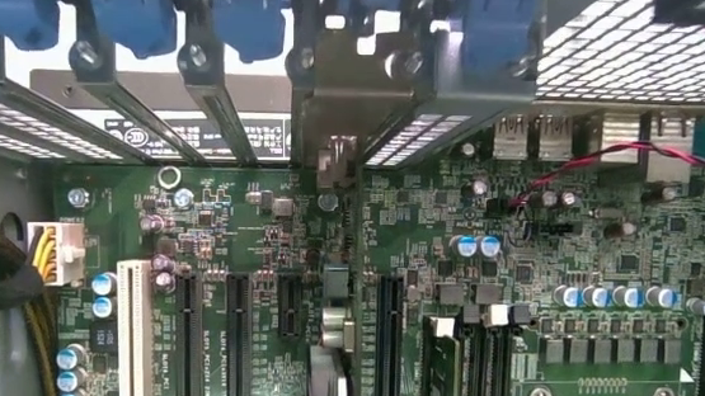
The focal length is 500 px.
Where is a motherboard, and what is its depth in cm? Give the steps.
Pixel: (526, 334)
Edge pixels: (60, 367), (700, 357)
Size in pixels = sqrt((700 - 60)^2 + (367 - 357)^2) = 640 px
Real size ≈ 27.0 cm
Depth = focal length * real size / size in pixels = 500 * 27.0 / 640 = 21.1 cm
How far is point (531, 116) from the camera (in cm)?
18.7
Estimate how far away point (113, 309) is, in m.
0.20
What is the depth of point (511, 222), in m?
0.21
